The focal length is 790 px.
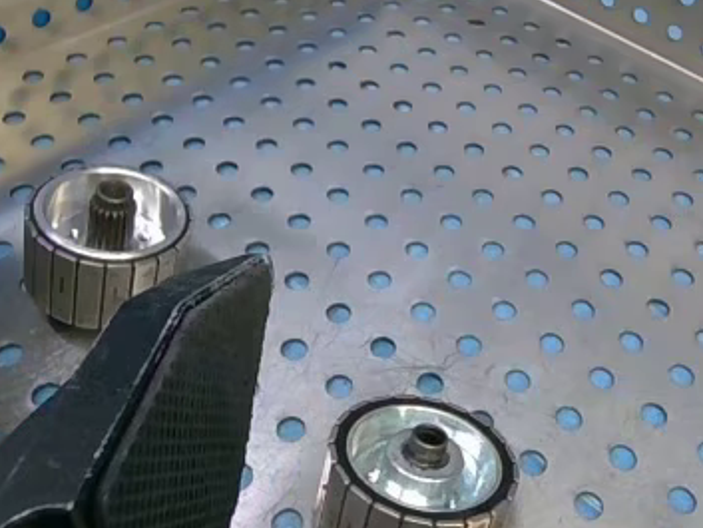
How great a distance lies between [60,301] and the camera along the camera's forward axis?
184 millimetres

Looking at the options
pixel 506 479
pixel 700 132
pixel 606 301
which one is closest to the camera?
pixel 506 479

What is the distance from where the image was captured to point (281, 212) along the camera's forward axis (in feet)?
0.718

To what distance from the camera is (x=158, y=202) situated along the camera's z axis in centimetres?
19.5

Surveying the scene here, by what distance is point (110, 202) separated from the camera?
181 mm

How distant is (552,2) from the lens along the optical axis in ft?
0.971

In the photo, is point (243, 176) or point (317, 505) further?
point (243, 176)

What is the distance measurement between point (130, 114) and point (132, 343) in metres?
0.182

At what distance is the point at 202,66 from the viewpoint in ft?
0.856

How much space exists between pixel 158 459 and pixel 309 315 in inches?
4.96

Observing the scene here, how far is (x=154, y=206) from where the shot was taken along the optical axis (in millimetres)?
195

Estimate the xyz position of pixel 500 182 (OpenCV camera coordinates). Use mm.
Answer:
(45, -24, 229)

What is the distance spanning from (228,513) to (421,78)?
7.85 inches

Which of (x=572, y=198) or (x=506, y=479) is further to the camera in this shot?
(x=572, y=198)

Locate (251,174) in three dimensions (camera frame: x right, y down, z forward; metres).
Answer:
(-0.028, -0.026, 0.228)

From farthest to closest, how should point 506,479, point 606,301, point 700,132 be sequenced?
point 700,132
point 606,301
point 506,479

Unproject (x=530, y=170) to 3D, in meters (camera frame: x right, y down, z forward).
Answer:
(0.055, -0.029, 0.234)

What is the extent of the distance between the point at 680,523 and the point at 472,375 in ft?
0.181

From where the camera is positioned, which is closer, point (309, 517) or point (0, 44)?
point (309, 517)

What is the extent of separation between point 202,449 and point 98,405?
0.014 m

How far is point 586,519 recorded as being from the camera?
16.3 centimetres

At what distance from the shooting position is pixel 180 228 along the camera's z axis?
0.620 ft

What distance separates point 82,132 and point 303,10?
0.095 m
